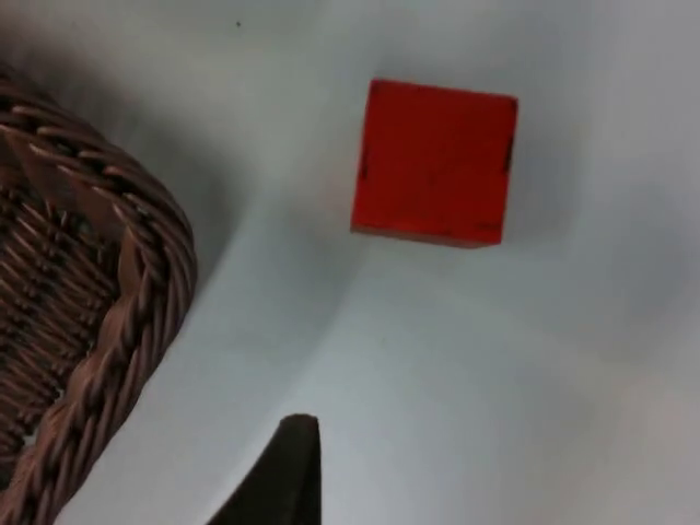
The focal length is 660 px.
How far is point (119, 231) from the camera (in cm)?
22.4
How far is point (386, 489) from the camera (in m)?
0.267
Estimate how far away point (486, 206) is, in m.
0.222
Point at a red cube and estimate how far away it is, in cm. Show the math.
Pixel: (435, 142)
Edges: (361, 155), (508, 174)
Size in the image = sqrt((508 - 361)**2 + (174 - 155)**2) = 148 px
Actual size ~ 4.9 cm
Depth = focal length * actual size / size in the image = 660 * 4.9 / 148 = 21.9 cm
